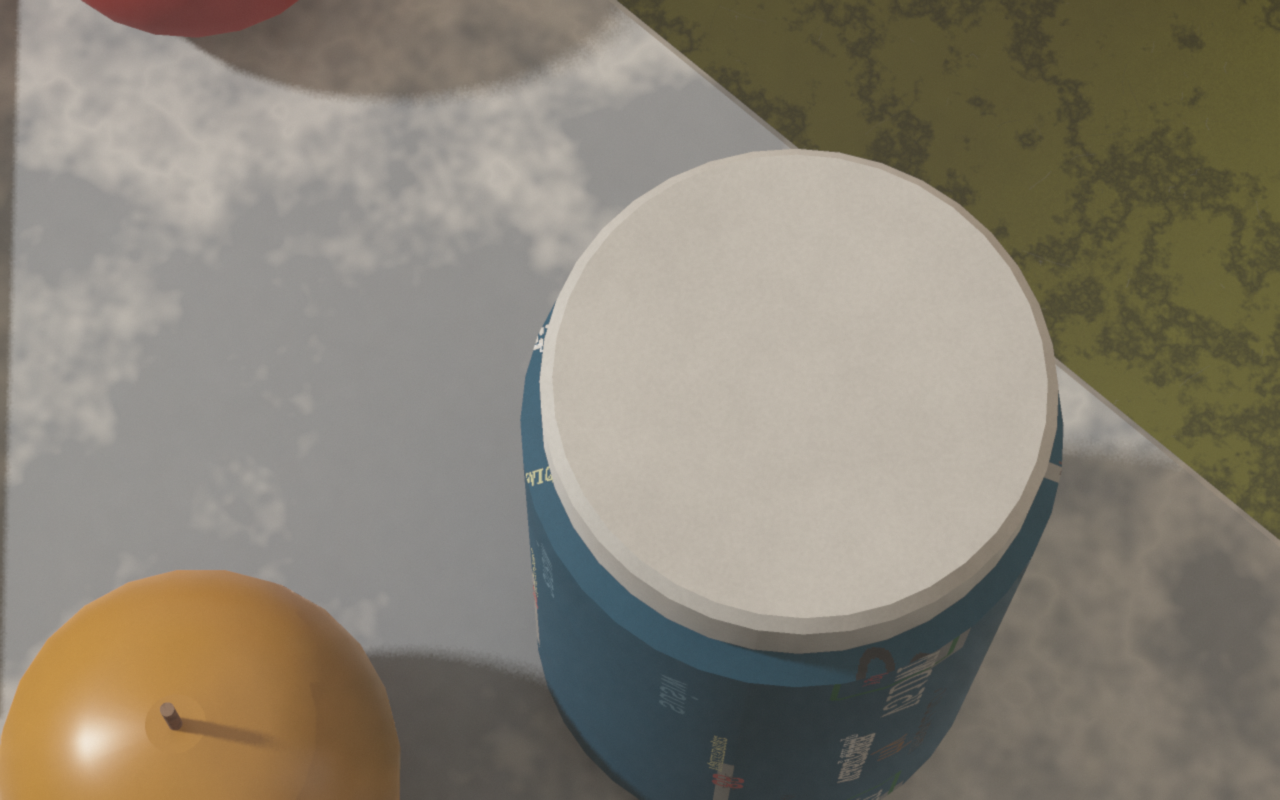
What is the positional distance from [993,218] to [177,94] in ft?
3.236

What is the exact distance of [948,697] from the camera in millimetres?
504

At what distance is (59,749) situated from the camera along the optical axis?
50.1 cm

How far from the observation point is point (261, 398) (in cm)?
59.2

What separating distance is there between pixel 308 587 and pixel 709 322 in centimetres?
15.9

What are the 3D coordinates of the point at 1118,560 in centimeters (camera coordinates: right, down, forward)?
(9.8, 3.3, 58.2)

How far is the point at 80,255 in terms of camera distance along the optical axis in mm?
603

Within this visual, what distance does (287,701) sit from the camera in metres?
0.504

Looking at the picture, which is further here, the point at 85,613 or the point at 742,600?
the point at 85,613

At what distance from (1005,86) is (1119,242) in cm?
11.1

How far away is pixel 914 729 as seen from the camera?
0.507 m

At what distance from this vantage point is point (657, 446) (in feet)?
1.450

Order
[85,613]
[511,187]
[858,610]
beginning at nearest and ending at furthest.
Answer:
[858,610] < [85,613] < [511,187]

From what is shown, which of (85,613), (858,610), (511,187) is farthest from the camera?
(511,187)

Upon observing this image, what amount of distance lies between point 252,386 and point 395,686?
7.2 centimetres

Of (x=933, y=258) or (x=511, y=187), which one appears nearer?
(x=933, y=258)

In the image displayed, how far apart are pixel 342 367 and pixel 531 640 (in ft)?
0.235

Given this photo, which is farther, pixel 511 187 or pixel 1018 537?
pixel 511 187

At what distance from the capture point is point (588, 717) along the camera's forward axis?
1.739ft

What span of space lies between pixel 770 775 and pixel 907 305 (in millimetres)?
102

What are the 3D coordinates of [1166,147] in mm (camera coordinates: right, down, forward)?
(292, -140, 1574)

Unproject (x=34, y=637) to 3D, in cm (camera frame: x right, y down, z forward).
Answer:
(-12.3, 4.8, 57.4)

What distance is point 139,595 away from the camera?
51.7 cm
